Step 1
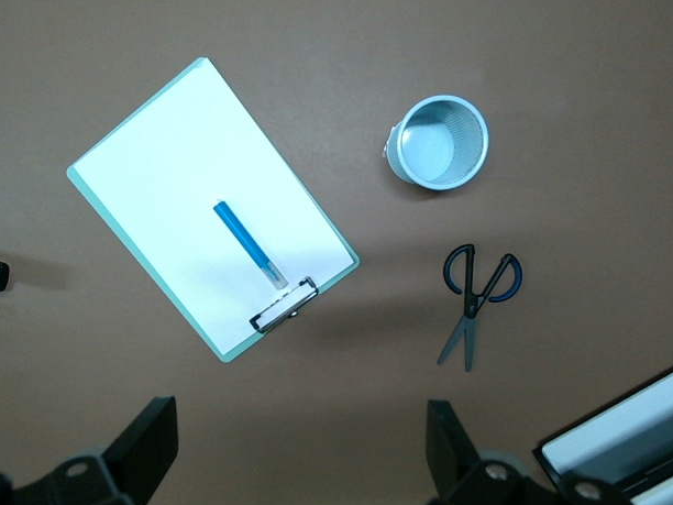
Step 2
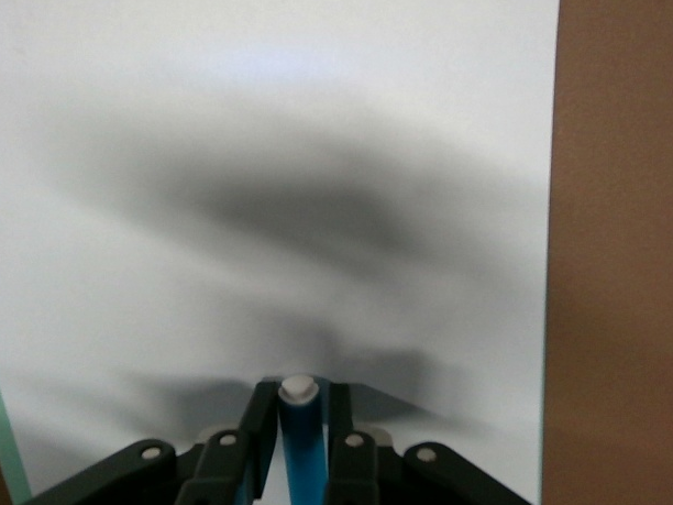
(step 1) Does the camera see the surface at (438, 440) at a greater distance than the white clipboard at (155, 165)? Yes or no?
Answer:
no
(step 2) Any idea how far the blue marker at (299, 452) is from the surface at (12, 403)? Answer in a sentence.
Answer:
From the blue marker at (299, 452) to the surface at (12, 403) it is 11.6cm.
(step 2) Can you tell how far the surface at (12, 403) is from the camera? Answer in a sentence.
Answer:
The distance between the camera and the surface at (12, 403) comes out to 16.6cm.
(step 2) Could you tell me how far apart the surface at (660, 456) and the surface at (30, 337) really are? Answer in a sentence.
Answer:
Going straight from the surface at (660, 456) to the surface at (30, 337) covers 25.2cm.
